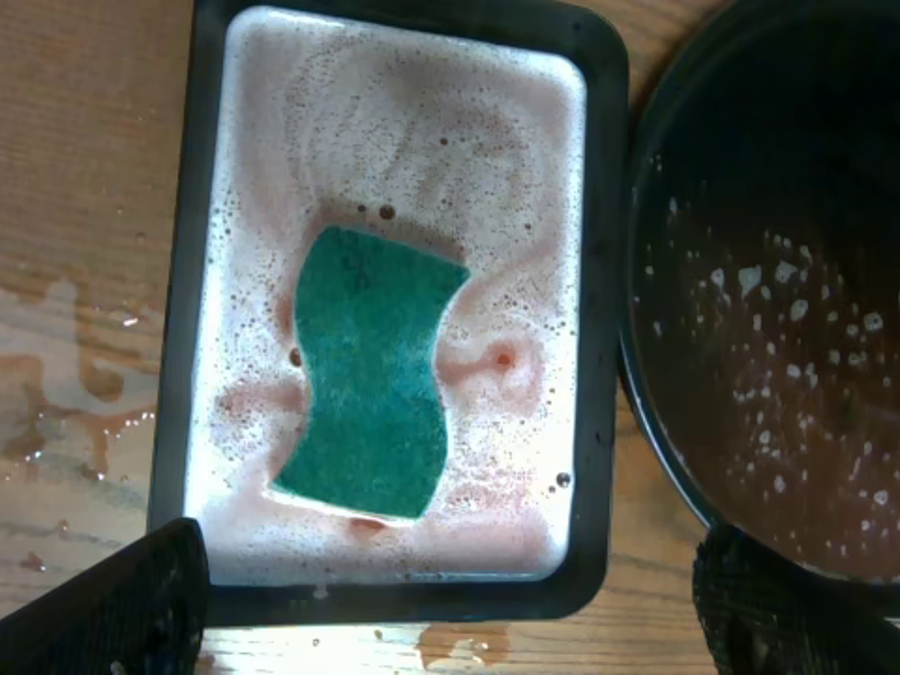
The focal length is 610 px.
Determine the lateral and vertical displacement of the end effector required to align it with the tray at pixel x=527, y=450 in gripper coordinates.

3.6 centimeters to the right / 10.4 centimeters down

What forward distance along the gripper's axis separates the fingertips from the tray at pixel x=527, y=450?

16.7 centimeters

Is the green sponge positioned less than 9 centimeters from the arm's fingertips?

nope

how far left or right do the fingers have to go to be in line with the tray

3.6 centimeters to the right

